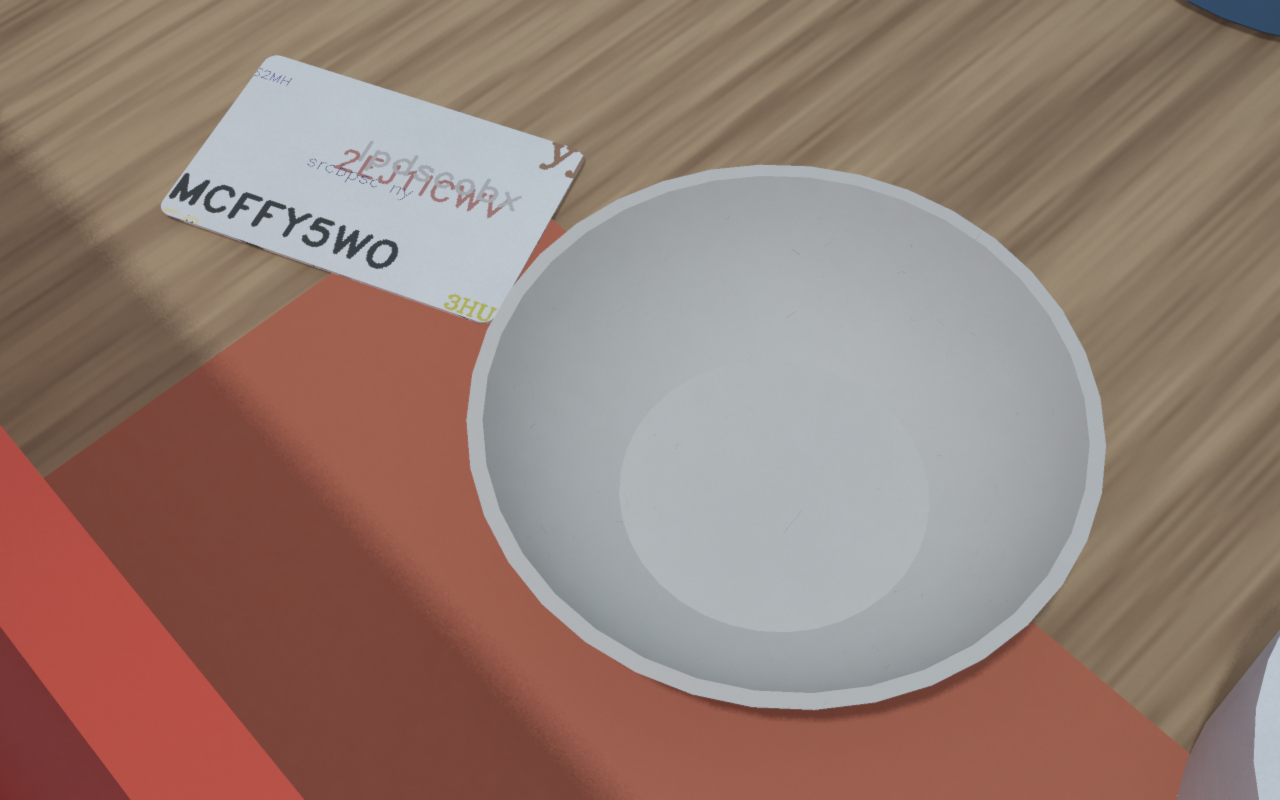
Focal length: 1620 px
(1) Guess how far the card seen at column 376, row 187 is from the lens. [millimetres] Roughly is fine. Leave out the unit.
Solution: 381
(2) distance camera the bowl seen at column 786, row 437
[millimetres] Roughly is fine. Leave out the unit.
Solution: 340
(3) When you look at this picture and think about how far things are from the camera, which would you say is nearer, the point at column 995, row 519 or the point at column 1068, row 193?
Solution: point at column 995, row 519
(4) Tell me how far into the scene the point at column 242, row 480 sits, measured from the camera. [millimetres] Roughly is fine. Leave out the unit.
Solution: 340
